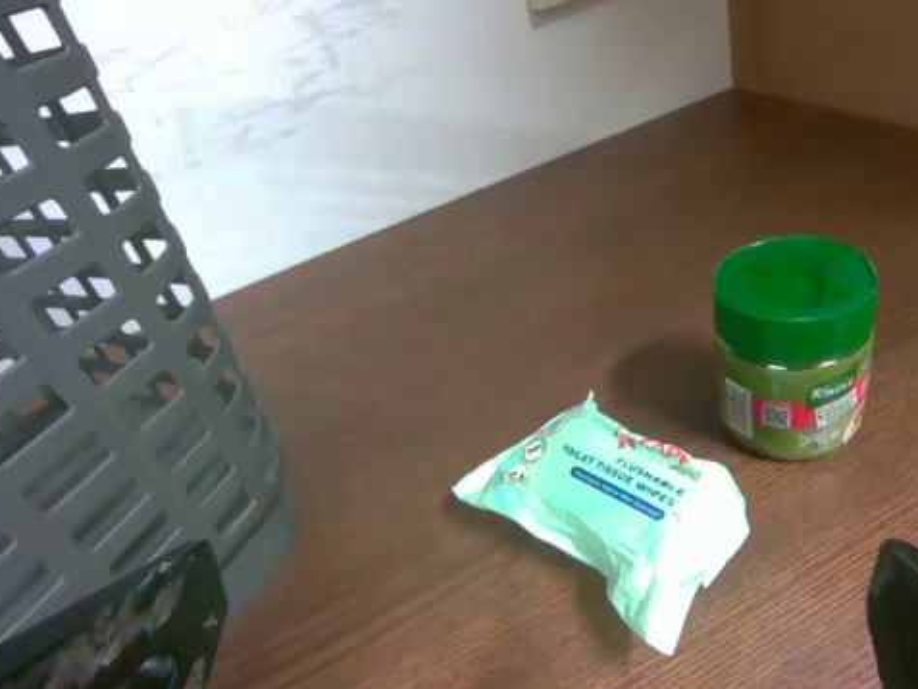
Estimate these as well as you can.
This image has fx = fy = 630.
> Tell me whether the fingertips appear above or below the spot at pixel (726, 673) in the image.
The fingertips appear above the spot at pixel (726, 673) in the image.
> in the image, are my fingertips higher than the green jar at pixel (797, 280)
No.
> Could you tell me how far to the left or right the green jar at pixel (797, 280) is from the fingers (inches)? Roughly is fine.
About 4 in to the right.
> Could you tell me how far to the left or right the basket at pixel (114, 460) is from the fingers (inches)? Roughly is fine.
About 6 in to the left.
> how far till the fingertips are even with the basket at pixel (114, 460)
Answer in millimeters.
It's 119 mm.
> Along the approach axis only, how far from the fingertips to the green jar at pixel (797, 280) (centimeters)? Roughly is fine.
I'd say 18 cm.
